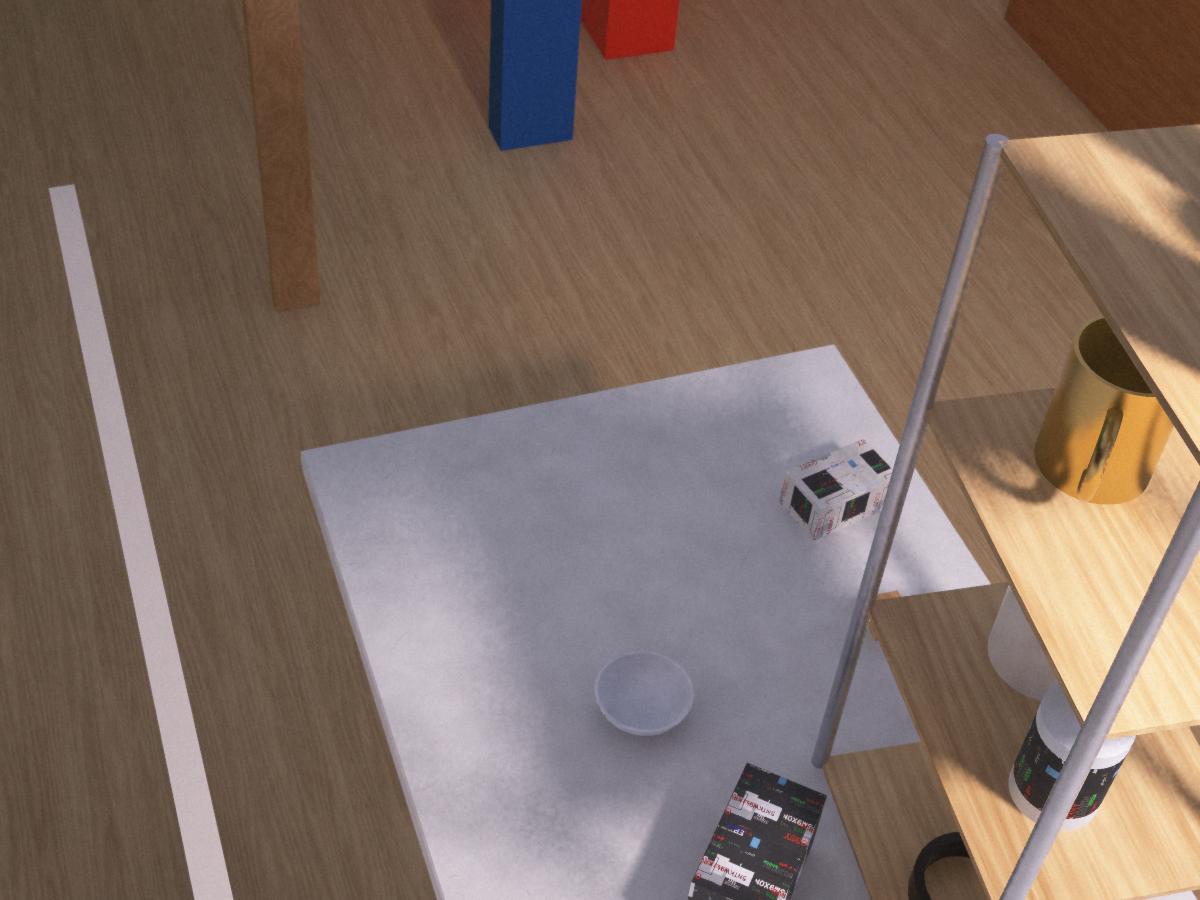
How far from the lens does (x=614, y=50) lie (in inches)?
127.17

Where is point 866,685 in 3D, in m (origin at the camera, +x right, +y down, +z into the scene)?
(0.236, 0.209, 1.463)

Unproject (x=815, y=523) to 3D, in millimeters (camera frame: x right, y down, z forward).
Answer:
(204, 70, 1563)

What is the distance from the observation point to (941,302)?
40.64 inches

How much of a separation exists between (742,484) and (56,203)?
0.691 m

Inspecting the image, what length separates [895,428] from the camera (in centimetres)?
257.4

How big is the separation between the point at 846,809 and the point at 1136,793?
284mm

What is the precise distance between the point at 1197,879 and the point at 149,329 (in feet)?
6.378

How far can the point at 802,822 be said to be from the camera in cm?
127.2

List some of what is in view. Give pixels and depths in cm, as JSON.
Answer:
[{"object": "box", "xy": [836, 489], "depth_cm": 156.5}]

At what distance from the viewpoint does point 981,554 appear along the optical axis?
240.2cm

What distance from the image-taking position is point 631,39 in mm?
3226

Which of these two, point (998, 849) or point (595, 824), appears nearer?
point (998, 849)

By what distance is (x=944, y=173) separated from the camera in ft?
10.018

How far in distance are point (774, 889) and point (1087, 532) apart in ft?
1.263

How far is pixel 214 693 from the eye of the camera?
2.147 metres

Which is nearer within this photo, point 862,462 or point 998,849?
point 998,849

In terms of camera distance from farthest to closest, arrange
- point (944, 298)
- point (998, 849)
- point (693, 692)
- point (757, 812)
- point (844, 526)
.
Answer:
point (844, 526), point (693, 692), point (757, 812), point (998, 849), point (944, 298)
